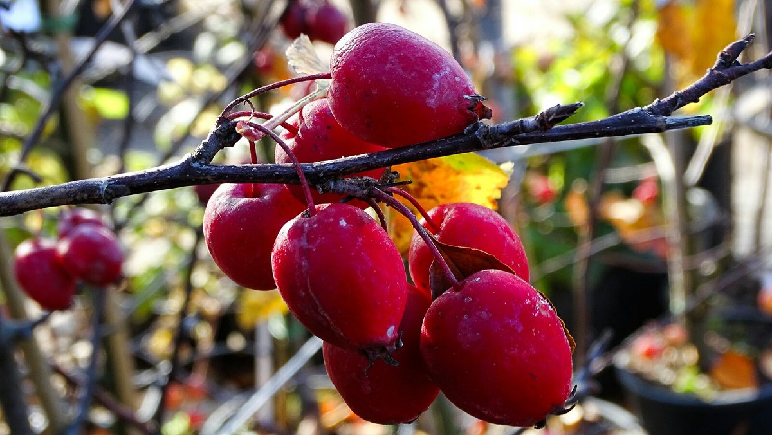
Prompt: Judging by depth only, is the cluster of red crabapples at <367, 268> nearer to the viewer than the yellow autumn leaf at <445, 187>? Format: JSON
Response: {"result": true}

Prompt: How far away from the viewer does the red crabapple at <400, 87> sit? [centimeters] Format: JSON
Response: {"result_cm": 18.8}

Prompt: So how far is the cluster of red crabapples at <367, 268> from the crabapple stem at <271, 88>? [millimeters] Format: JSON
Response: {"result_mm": 44}

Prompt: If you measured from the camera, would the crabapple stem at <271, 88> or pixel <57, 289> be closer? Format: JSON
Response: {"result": "crabapple stem at <271, 88>"}

